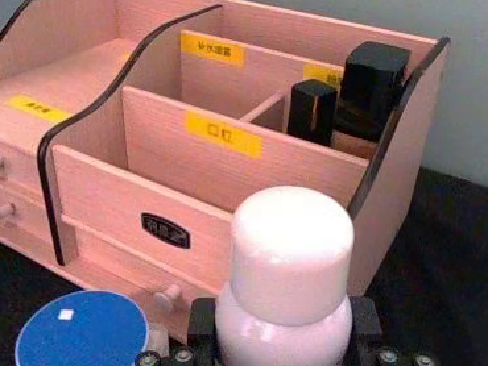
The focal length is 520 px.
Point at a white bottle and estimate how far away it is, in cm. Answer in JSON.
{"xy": [282, 317], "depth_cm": 13.7}
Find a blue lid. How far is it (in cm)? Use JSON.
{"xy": [83, 339], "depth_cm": 21.7}
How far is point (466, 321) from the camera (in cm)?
30.4
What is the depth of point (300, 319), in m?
0.137
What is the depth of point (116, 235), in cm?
28.4
